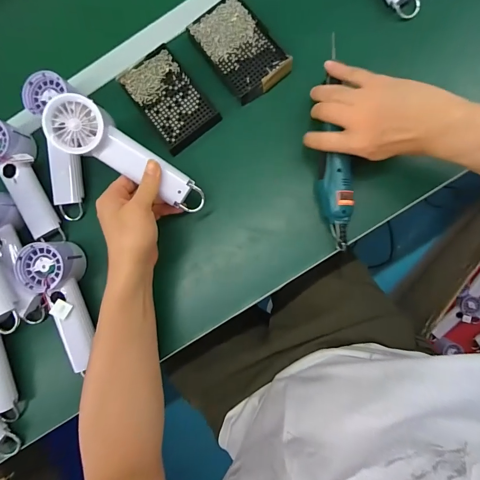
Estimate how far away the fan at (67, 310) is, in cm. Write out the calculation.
Edge pixels: (18, 251), (87, 363)
True size ≈ 17.8 cm
Size in pixels = √((87 − 18)² + (363 − 251)²) = 132 px
Focal length ≈ 330 px
Depth = focal length × true size ÷ size in pixels = 330 × 17.8 ÷ 132 = 44.5 cm
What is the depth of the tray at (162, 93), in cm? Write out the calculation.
Edge pixels: (141, 60), (198, 137)
True size ≈ 13.7 cm
Size in pixels = √((198 − 141)² + (137 − 60)²) = 96 px
Depth = focal length × true size ÷ size in pixels = 330 × 13.7 ÷ 96 = 47.1 cm
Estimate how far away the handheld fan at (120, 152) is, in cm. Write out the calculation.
Edge pixels: (42, 114), (204, 195)
True size ≈ 21.5 cm
Size in pixels = √((204 − 42)² + (195 − 114)²) = 181 px
Depth = focal length × true size ÷ size in pixels = 330 × 21.5 ÷ 181 = 39.2 cm
